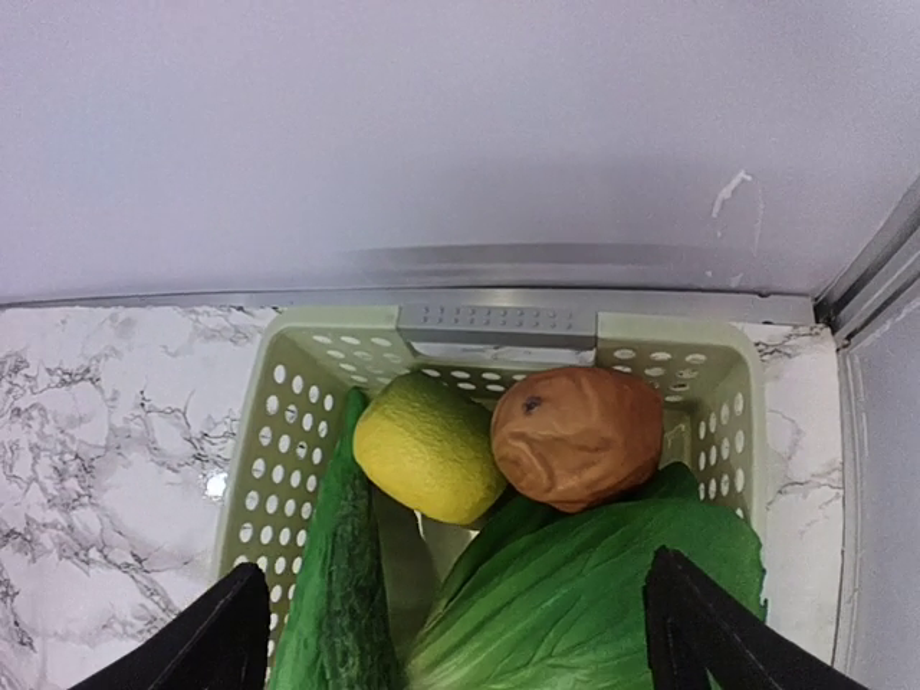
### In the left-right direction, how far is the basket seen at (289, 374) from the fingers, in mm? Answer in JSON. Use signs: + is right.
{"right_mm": -75}

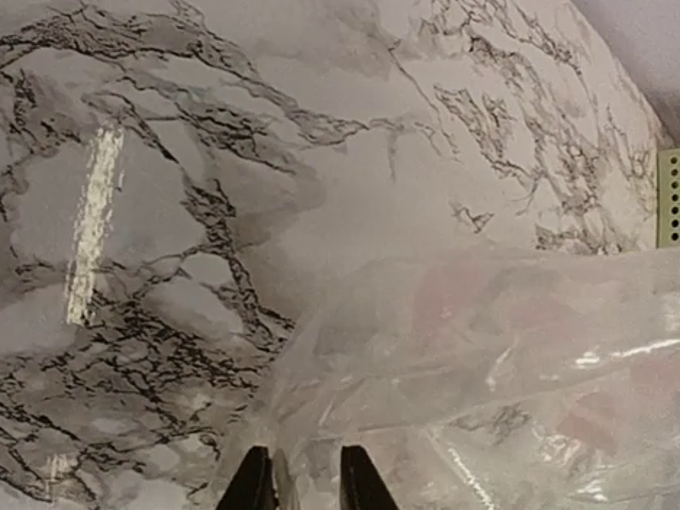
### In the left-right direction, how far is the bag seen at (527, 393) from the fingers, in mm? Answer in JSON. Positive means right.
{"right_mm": 113}

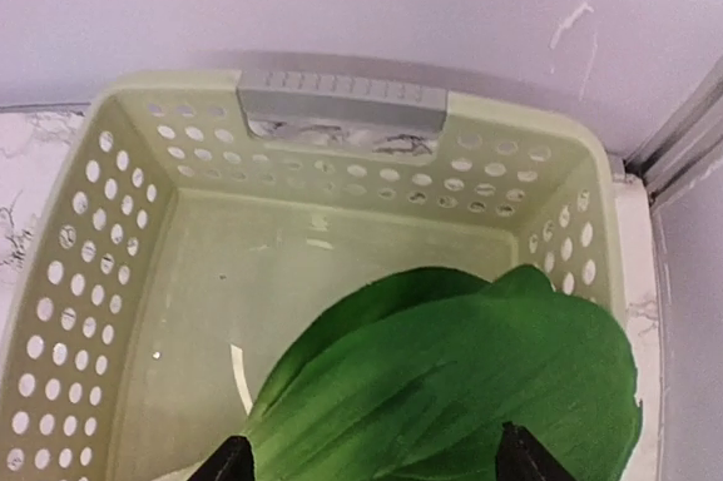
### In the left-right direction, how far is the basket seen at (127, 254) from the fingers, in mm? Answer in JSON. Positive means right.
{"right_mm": -114}

